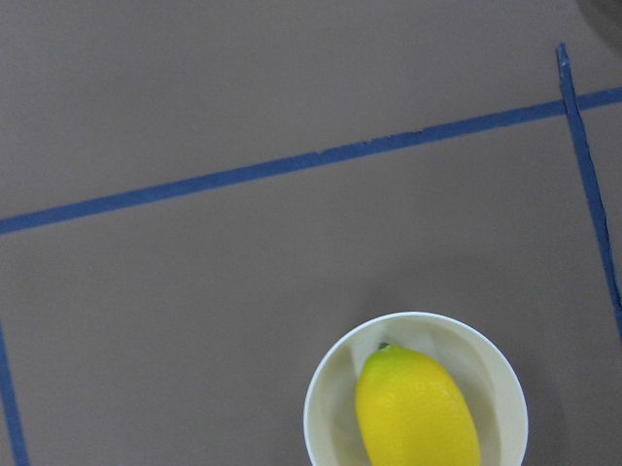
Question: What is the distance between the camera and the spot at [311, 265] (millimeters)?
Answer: 291 mm from the camera.

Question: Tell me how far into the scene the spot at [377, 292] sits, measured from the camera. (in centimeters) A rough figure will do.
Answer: 29 cm or so.

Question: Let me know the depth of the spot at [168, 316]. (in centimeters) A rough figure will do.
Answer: The spot at [168, 316] sits about 29 cm away.

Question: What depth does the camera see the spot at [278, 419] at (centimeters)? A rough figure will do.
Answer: 29 cm, roughly.

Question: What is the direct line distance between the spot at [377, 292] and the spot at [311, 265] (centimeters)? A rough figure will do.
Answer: I get 5 cm.

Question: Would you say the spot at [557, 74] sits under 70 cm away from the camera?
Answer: yes

